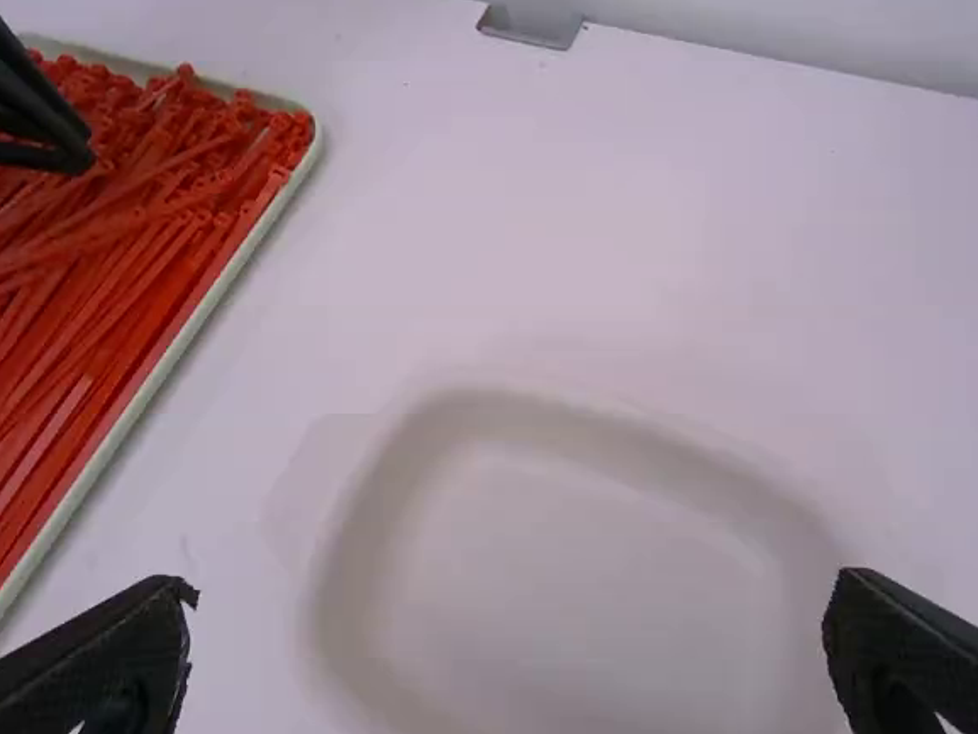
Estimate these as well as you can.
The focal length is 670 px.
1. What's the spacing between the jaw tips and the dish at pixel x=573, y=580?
7.2in
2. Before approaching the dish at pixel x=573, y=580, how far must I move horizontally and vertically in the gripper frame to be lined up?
1.0in to the right / 4.8in down
